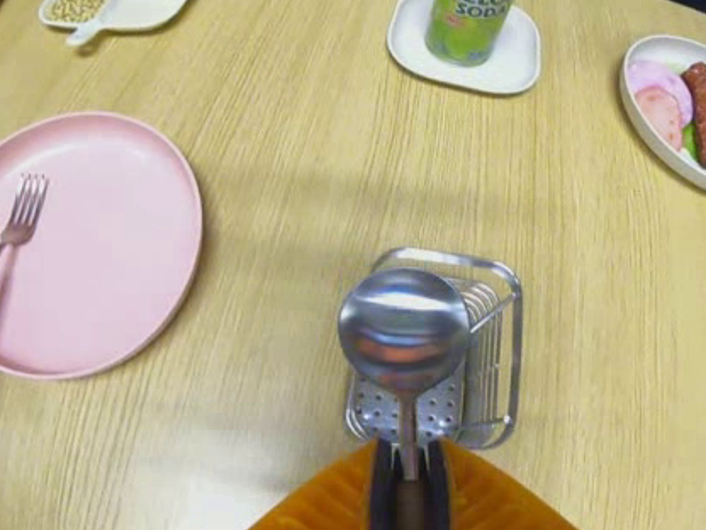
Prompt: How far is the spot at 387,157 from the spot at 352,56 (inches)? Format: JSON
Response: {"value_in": 4.7}

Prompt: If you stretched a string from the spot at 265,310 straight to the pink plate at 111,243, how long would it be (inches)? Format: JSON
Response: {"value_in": 4.5}

